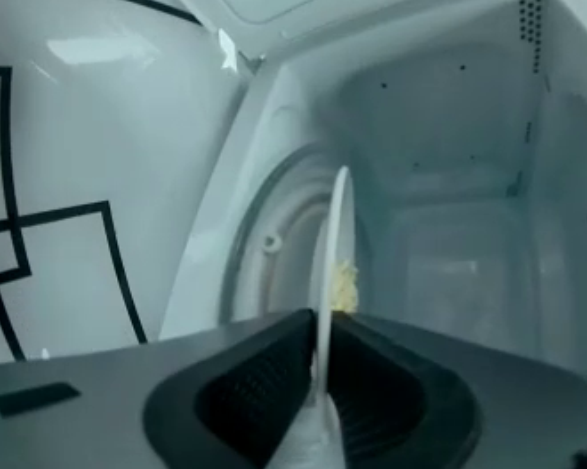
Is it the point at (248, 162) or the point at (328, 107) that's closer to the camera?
the point at (248, 162)
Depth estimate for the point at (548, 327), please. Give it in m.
0.200 m
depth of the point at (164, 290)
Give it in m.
0.159 m
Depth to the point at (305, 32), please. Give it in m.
0.148 m
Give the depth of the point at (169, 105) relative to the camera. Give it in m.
0.153 m
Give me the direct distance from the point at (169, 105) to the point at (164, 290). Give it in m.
0.114 m
